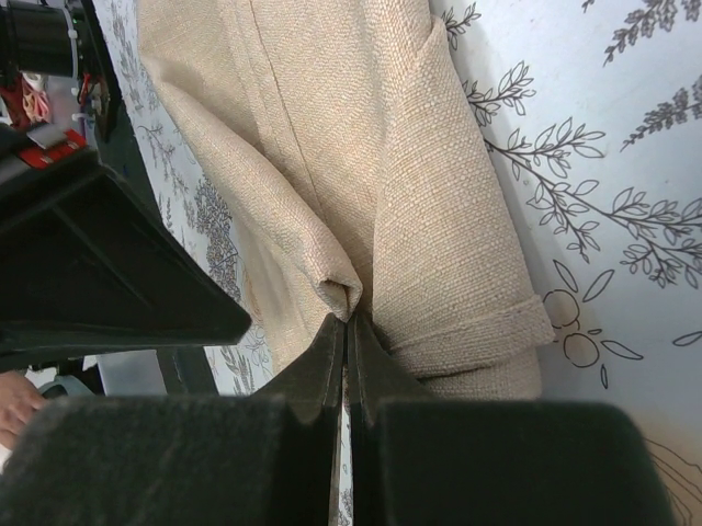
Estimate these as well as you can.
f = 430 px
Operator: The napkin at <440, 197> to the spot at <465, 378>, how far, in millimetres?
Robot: 45mm
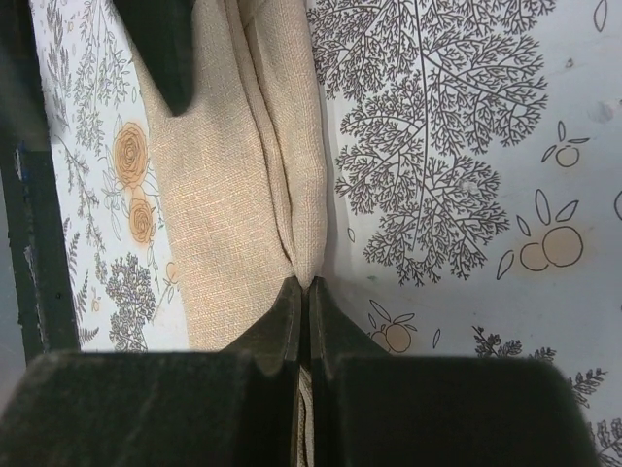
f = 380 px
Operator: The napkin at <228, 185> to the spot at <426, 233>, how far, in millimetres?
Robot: 83mm
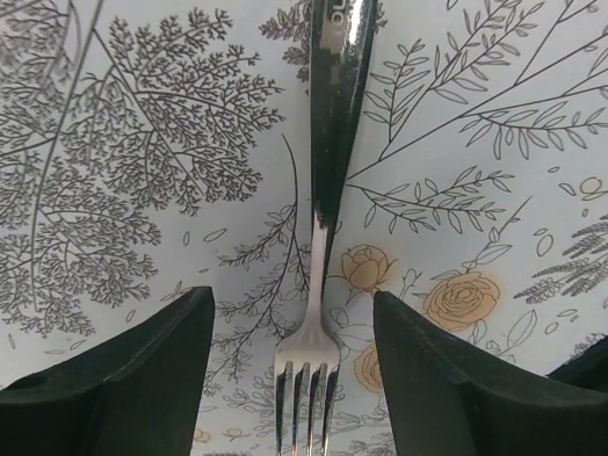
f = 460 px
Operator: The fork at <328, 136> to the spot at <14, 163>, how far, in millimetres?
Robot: 94mm
